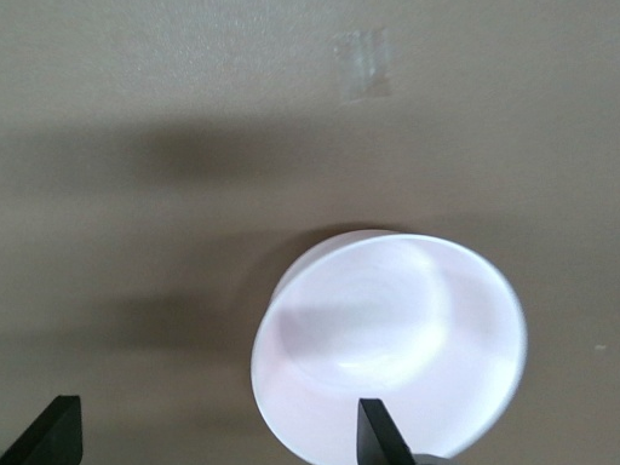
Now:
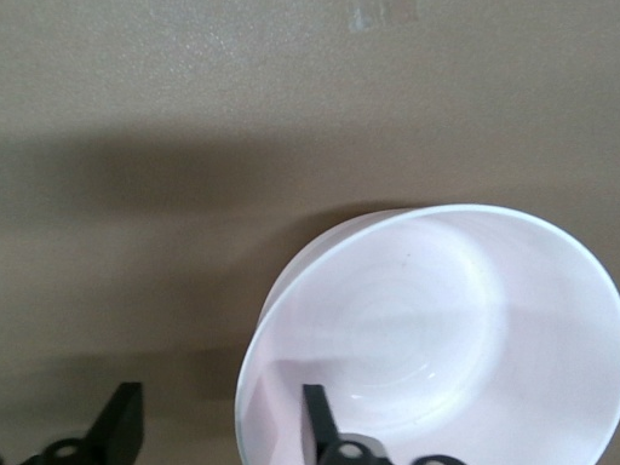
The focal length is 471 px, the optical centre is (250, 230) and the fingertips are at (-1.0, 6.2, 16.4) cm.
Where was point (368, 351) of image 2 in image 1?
[348, 329]
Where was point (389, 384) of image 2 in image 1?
[363, 354]
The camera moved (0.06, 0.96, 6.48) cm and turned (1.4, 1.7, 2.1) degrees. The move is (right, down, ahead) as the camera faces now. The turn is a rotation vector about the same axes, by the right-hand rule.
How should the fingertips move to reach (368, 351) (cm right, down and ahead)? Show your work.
Same point in image 1: (348, 329)
Lens distortion: small
Without the rotation = (348, 329) rotated by (-1.4, -1.7, -2.1) degrees = (338, 337)
Parallax in x = 338 - 368 = -30 px
Pixels from centre = 338 - 250 = 88 px
Depth = (focal length × move right - pixels from centre × move ahead) / parallax = (471 × 0.06 - 88 × 6.48) / (-30) = (28.26 - 570.24) / (-30) = -541.98 / (-30) = 18.1 cm
Right of the camera = (x - centre x) × depth / focal length = (368 - 250) × 18.1 / 471 = 4.5 cm
Down from the camera = (y - centre y) × depth / focal length = (351 - 230) × 18.1 / 471 = 4.6 cm
From the fingertips = (right, down, depth) - fingertips = (4.5, 4.6, 18.1) - (-1.0, 6.2, 16.4) = (5.5, -1.6, 1.7) cm
If I closed now, would that point be between the fingertips? no
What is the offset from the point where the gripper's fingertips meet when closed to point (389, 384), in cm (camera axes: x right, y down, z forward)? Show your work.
Same point in image 1: (363, 354)
Lens distortion: small
Without the rotation = (363, 354) rotated by (-1.4, -1.7, -2.1) degrees = (354, 362)
Parallax in x = 354 - 389 = -35 px
Pixels from centre = 354 - 250 = 104 px
Depth = (focal length × move right - pixels from centre × move ahead) / parallax = (471 × 0.06 - 104 × 6.48) / (-35) = (28.26 - 673.92) / (-35) = -645.66 / (-35) = 18.4 cm
Right of the camera = (x - centre x) × depth / focal length = (389 - 250) × 18.4 / 471 = 5.4 cm
Down from the camera = (y - centre y) × depth / focal length = (384 - 230) × 18.4 / 471 = 6.0 cm
From the fingertips = (right, down, depth) - fingertips = (5.4, 6.0, 18.4) - (-1.0, 6.2, 16.4) = (6.4, -0.2, 2.0) cm
If I closed now, would that point be between the fingertips? no
